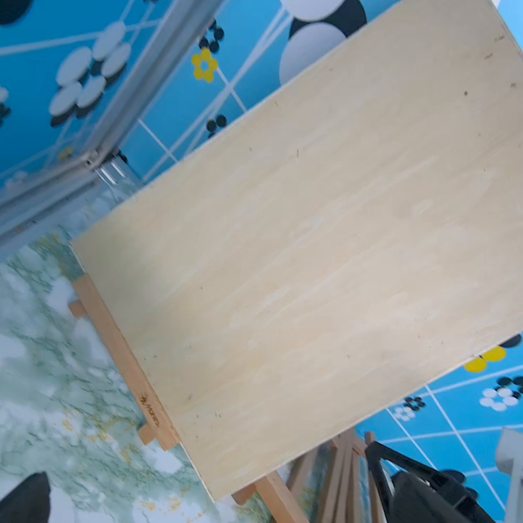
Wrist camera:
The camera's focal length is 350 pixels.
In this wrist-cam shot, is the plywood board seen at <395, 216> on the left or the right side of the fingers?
Right, I think.
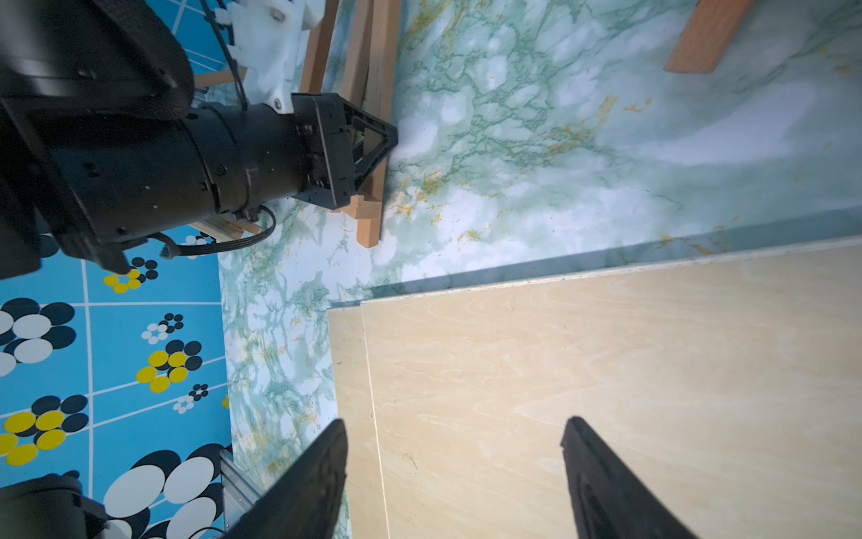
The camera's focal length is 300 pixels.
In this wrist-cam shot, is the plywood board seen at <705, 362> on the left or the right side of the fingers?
Right, I think.
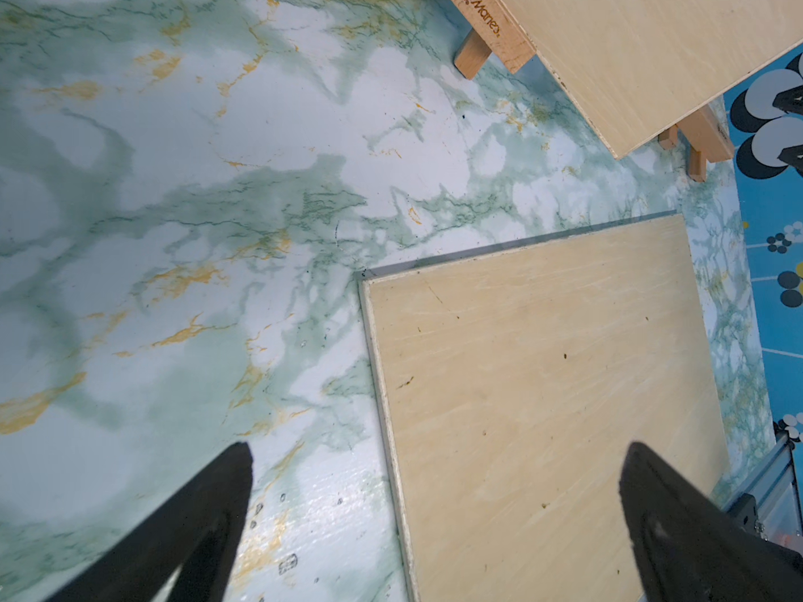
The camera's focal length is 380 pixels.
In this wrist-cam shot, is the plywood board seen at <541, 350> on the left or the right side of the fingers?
Right, I think.
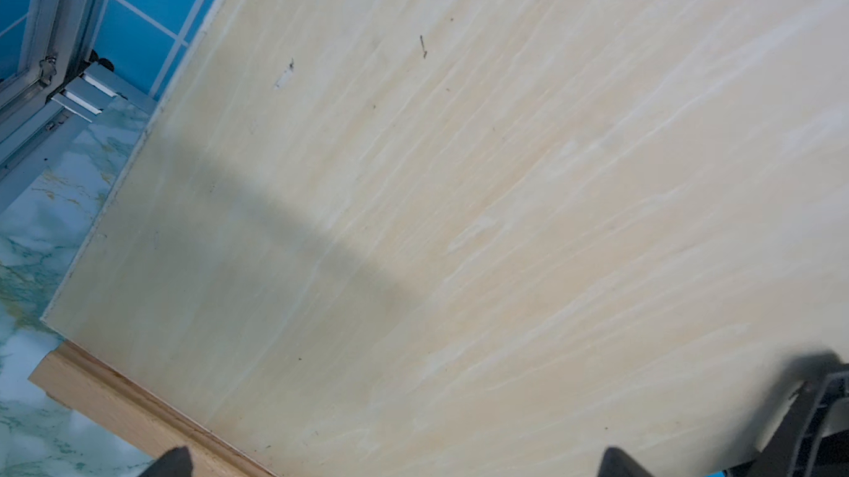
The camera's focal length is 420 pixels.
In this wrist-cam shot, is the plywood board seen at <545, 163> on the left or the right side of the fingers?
Right, I think.
